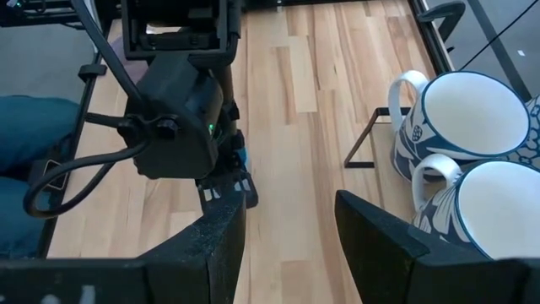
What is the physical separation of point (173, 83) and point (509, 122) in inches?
10.38

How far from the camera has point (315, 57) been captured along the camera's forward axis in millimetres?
591

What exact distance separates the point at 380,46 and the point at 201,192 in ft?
1.740

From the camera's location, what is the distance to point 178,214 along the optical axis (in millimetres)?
461

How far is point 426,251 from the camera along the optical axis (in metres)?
0.060

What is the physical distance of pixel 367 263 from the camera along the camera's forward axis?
0.080 metres

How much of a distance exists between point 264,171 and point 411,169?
0.259 m

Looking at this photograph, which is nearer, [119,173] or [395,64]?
[119,173]

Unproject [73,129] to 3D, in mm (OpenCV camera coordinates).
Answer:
(-386, -48, 541)

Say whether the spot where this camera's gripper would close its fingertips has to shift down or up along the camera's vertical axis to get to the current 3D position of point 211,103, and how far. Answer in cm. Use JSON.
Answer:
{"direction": "up", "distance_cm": 5.4}

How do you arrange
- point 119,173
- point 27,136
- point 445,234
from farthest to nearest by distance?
point 27,136 → point 119,173 → point 445,234

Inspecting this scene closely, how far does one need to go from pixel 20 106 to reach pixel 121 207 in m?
0.502

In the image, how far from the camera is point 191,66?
0.189 m

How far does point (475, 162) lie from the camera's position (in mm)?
217

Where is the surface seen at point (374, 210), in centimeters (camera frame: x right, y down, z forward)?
(3.3, 1.8, 8.4)

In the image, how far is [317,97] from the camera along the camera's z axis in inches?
21.50

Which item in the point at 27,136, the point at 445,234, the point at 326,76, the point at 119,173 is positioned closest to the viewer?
the point at 445,234

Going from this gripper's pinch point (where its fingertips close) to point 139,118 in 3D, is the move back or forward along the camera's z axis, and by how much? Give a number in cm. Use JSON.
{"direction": "forward", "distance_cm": 6.6}

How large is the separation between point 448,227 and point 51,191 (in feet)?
1.889

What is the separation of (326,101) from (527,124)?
1.140ft

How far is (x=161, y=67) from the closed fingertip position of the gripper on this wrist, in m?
0.130

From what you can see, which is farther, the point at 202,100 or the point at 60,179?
the point at 60,179

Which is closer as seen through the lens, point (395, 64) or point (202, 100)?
point (202, 100)

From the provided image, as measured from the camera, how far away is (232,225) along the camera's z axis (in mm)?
78

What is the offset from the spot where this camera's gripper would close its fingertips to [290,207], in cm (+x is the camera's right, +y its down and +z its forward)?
(3.0, 7.1, 34.8)

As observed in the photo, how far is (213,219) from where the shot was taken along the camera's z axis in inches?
3.07

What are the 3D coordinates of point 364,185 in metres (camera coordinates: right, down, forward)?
(0.167, 0.054, 0.467)
